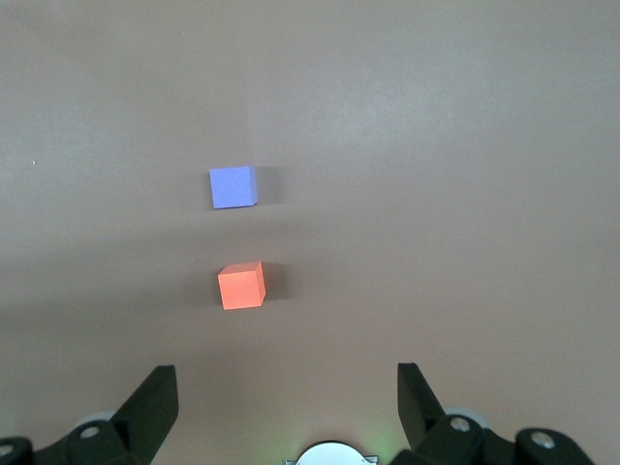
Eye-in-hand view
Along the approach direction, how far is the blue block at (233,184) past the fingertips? 423 millimeters.
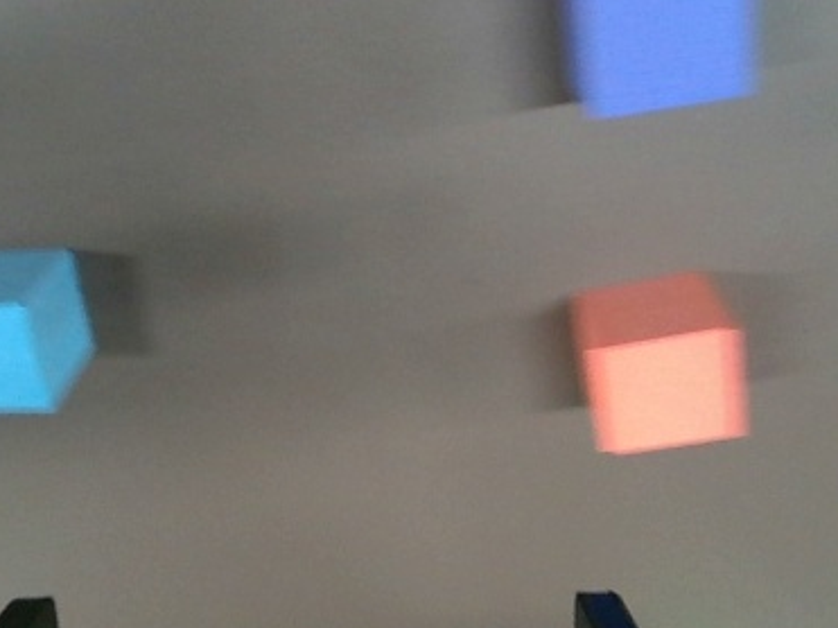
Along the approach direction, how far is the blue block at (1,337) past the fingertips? 246 millimeters.
